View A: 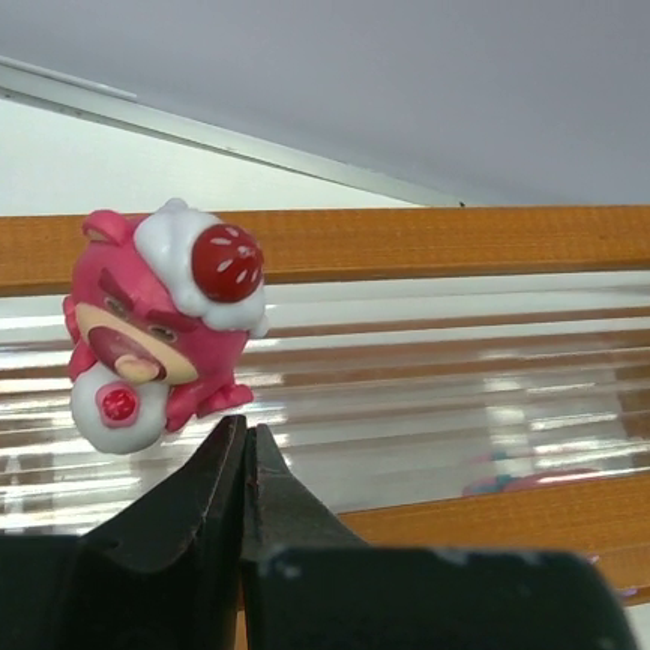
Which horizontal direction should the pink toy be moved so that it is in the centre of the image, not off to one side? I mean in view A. right
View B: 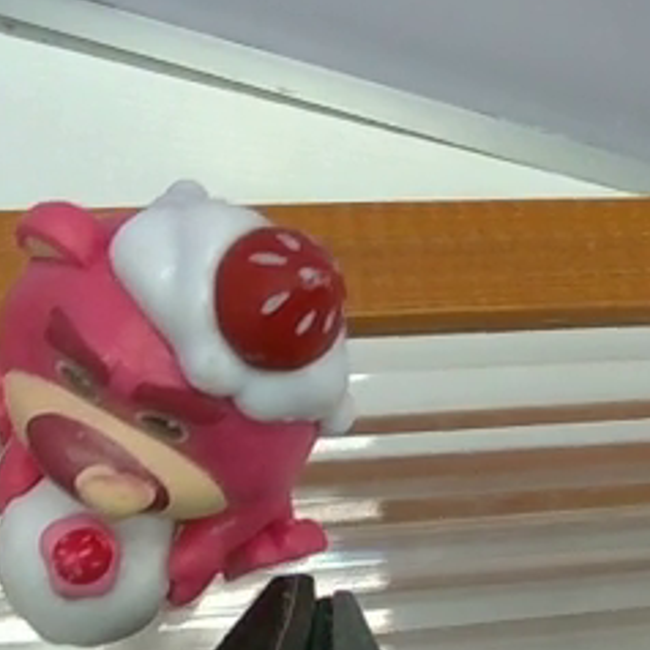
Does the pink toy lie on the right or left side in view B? left
